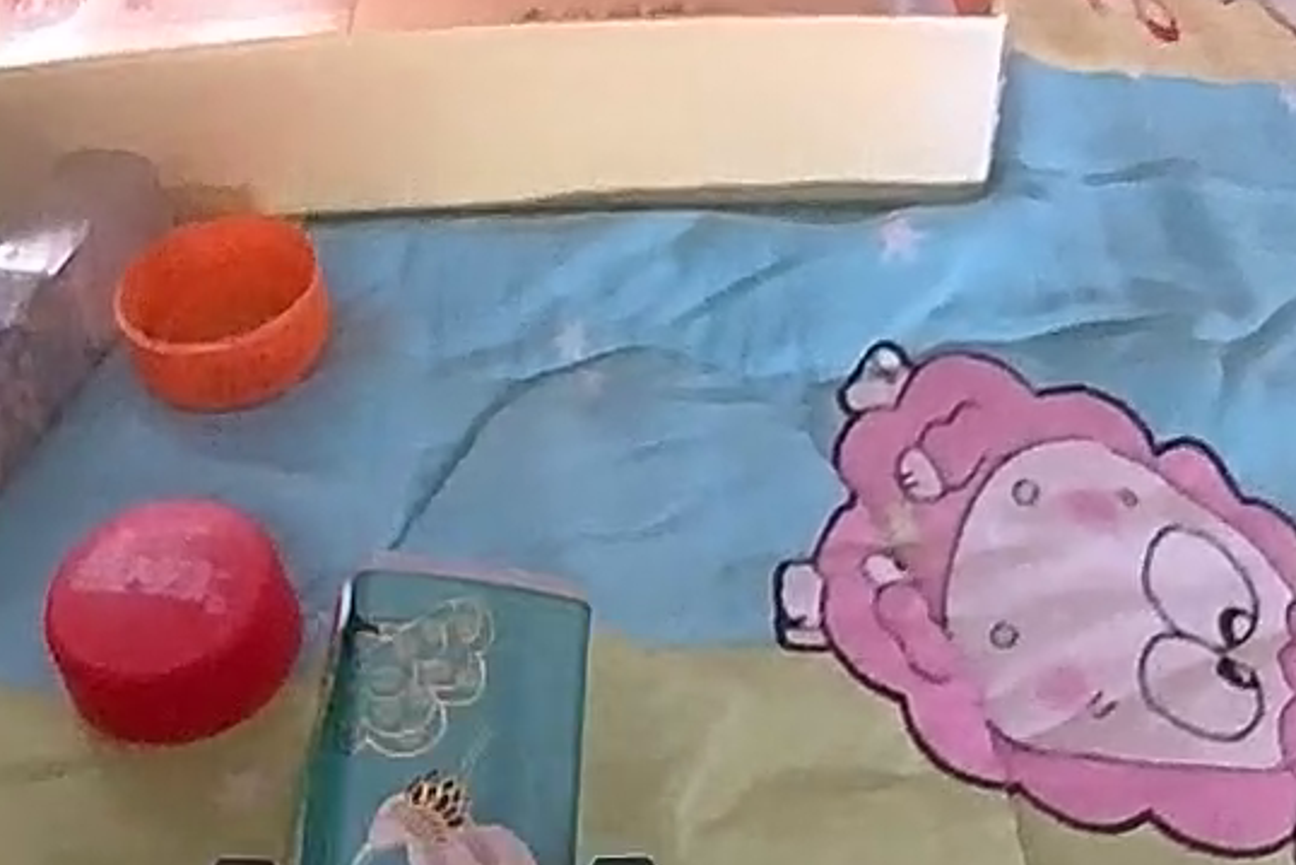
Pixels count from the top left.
nearer item, the red cap at (172, 615) vs the teal box at (439, 822) ... The teal box.
the orange cap at (225, 299) span across ... 0.030 m.
the colourful cartoon cloth distance from viewpoint ... 0.161 m.
the red cap at (172, 615) width, estimated ... 0.029 m.
